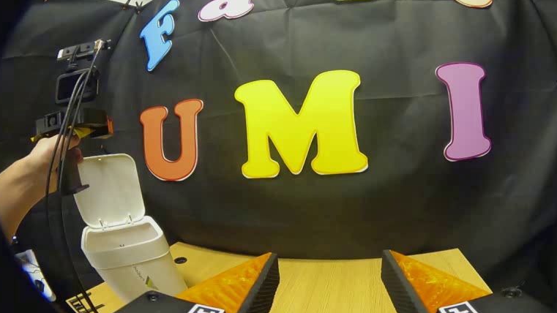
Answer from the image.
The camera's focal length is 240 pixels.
**Does the camera see point (195,222) at a greater distance than point (271,156)? Yes or no?**
yes

**Find the distance between point (479,107) and point (195,222). In centimeters, please. Just the number.**
102.5

**Say the depth of point (222,123). In centimeters, please. Just the number.**
71.2

**Can you tell how far point (379,128) is from the camera? In centimeters, please. Just the number.**
56.9

**Depth-wise, point (473,278) or point (490,194): which comes first?**
point (473,278)

